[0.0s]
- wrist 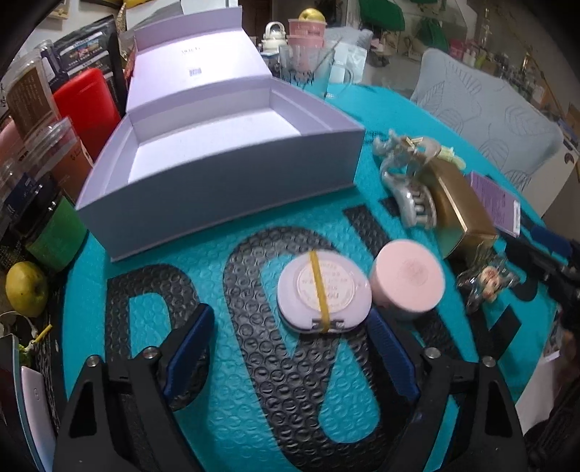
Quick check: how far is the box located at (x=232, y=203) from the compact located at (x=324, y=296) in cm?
9.0 cm
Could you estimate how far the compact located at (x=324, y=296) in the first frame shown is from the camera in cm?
11.7 cm
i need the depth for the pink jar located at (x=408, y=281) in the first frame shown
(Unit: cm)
11.3 cm
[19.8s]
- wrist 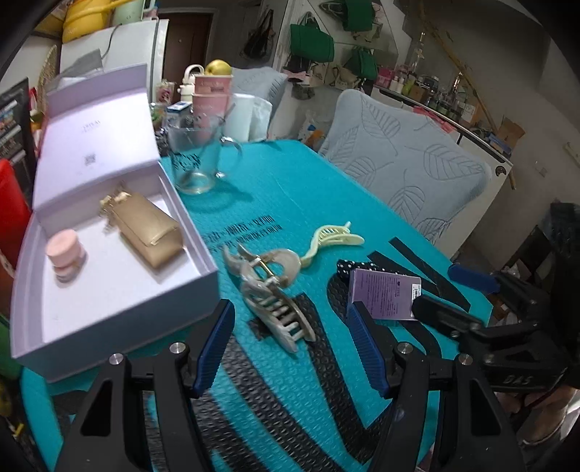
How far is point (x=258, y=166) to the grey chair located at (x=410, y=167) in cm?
32.6 cm
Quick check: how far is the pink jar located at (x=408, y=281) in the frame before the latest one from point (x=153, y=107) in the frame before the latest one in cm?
35.0 cm
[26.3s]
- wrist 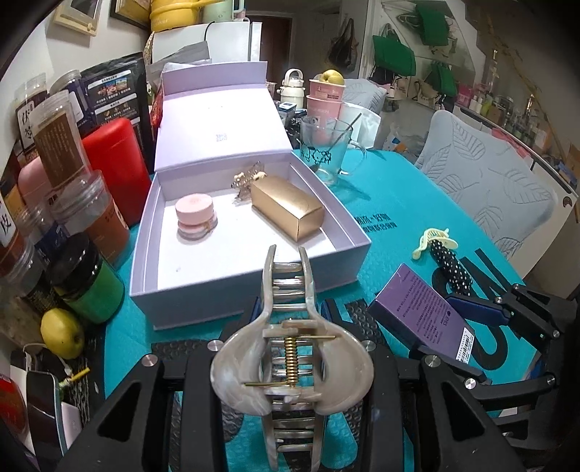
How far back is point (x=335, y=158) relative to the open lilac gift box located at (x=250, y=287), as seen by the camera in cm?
15.5 cm
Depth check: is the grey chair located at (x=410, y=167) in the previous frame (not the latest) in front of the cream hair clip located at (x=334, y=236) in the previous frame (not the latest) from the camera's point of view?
nope
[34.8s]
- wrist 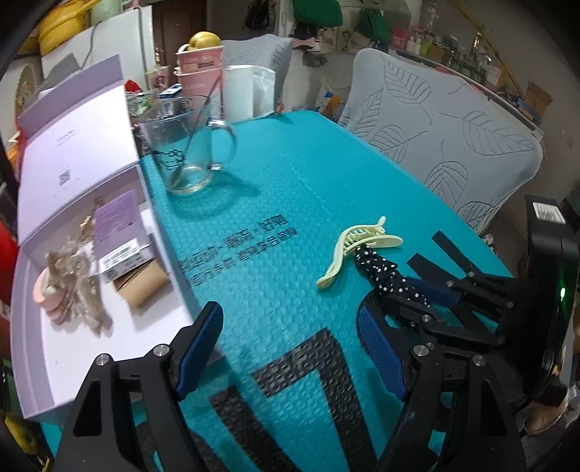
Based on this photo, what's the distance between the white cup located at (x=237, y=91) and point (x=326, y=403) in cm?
46.0 cm
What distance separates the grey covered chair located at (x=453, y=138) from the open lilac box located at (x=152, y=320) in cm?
49.8 cm
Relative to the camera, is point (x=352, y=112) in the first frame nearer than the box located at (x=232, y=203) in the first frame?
nope
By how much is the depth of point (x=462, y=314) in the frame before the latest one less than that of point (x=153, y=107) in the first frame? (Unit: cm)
9.5 cm
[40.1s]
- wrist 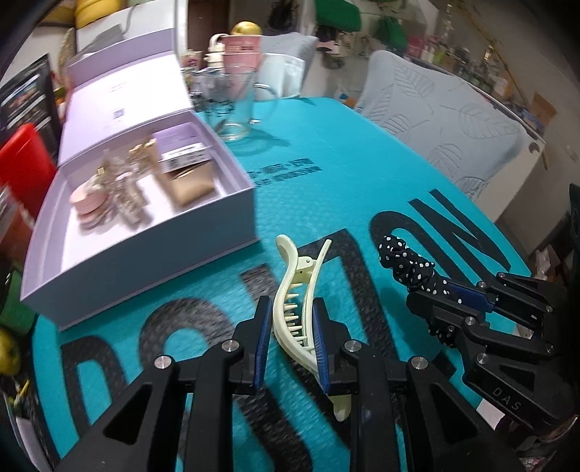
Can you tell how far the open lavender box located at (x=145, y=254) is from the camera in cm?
13.0 cm
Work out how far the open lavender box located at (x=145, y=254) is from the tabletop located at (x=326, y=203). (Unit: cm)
17.8 cm
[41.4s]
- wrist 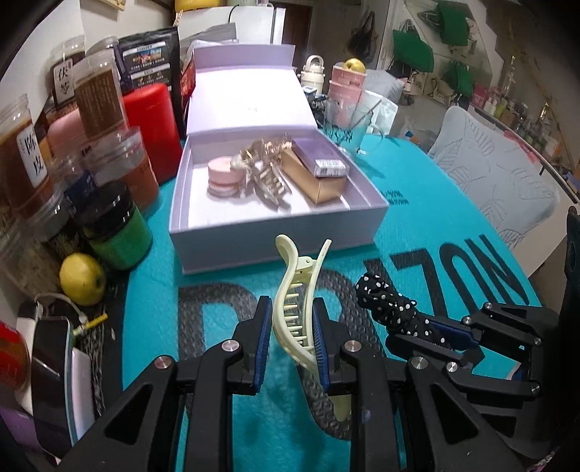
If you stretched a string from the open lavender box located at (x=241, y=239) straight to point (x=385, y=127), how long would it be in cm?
51.0 cm
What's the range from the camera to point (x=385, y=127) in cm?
48.1 cm
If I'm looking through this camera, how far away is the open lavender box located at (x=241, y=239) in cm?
19.4 cm
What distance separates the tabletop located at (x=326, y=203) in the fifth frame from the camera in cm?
23.0 cm
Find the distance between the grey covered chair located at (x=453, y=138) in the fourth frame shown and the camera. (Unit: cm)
28.1 cm
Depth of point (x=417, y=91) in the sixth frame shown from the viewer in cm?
150.2 cm
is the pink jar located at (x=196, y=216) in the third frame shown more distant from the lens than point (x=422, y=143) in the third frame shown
nope
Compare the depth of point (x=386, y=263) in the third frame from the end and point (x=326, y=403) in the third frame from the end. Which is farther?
point (x=386, y=263) in the third frame from the end
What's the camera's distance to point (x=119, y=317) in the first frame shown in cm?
11.4 cm
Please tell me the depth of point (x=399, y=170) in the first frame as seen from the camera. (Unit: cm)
19.1 cm
